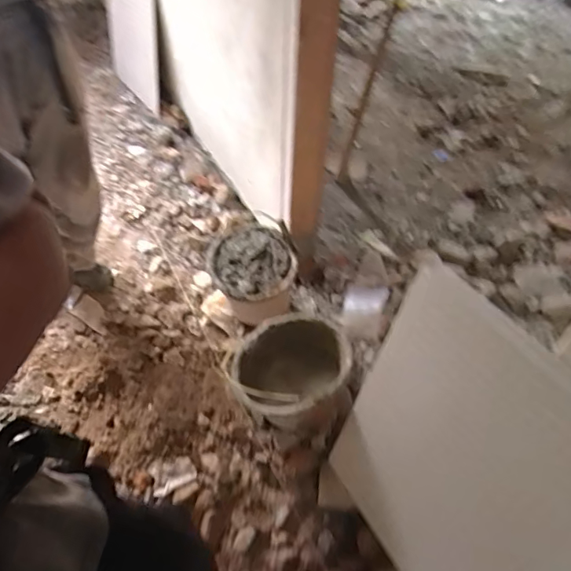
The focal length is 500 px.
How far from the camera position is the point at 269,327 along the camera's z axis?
4.058 feet

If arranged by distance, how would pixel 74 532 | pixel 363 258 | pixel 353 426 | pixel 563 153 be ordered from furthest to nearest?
pixel 563 153
pixel 363 258
pixel 353 426
pixel 74 532

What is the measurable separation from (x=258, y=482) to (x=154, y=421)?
309mm

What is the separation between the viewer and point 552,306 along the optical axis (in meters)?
1.525

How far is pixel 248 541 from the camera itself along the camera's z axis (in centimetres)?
112.7

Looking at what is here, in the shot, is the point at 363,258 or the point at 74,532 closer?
the point at 74,532

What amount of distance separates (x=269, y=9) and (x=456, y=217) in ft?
3.456

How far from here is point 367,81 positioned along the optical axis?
8.011 feet

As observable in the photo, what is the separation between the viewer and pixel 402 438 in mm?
1049

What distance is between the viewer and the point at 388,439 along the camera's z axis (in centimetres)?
108.7

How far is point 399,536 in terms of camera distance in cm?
108.1

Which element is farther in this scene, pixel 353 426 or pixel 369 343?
pixel 369 343

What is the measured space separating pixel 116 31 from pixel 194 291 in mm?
1638

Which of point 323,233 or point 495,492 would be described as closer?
point 495,492

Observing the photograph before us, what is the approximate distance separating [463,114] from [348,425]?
5.472 ft

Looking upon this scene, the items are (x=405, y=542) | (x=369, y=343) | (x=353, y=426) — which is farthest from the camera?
(x=369, y=343)

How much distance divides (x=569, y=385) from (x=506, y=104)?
1893mm

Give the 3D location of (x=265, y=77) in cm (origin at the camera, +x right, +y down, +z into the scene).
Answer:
(-5.4, -56.1, 132.6)

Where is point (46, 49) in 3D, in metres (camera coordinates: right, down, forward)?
(-0.531, -0.526, 1.060)

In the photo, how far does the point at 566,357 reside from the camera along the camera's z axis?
0.730m

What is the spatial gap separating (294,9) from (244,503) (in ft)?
3.644

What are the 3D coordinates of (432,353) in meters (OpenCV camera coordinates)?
(0.266, 0.123, 0.936)

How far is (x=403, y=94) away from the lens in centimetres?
237.5
